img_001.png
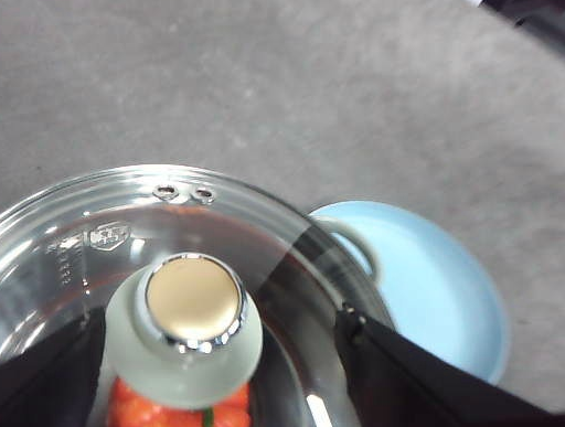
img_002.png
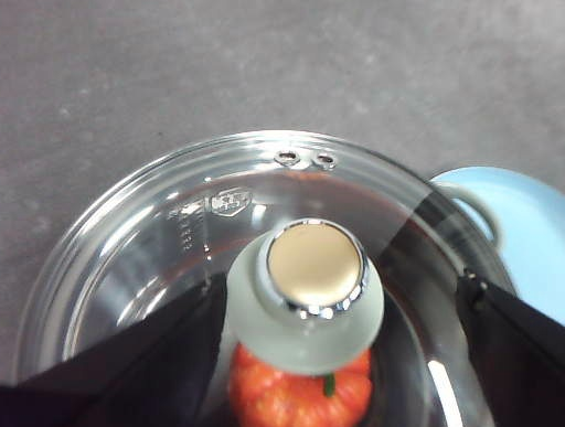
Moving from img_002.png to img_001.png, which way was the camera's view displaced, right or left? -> right
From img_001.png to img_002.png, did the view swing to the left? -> yes
